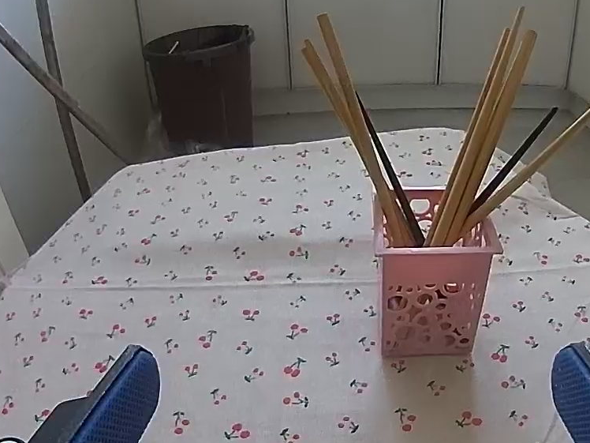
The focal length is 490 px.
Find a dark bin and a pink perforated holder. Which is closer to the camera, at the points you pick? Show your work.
Dark bin: pixel (202, 76), depth ≈ 96.1 cm
Pink perforated holder: pixel (430, 287), depth ≈ 30.3 cm
Compare the depths: 30.3 < 96.1
Closer: pink perforated holder
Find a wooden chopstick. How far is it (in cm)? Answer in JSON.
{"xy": [505, 190], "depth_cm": 29.3}
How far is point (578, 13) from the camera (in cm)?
119.6
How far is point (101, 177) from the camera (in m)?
0.94
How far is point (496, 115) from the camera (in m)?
0.30
